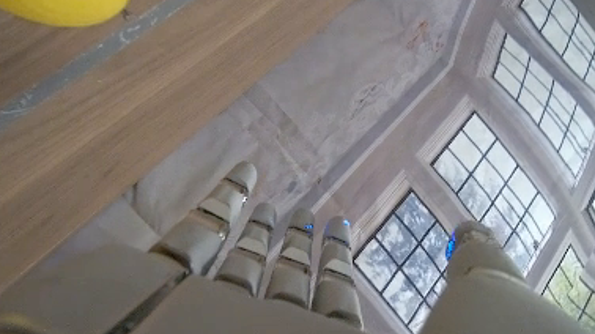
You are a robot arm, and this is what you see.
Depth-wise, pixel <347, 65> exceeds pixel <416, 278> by 107 mm.
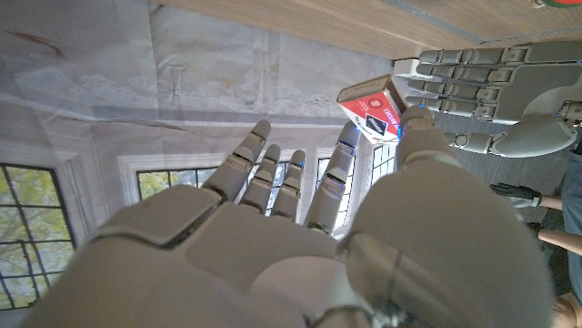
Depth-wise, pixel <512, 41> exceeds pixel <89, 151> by 84 mm.
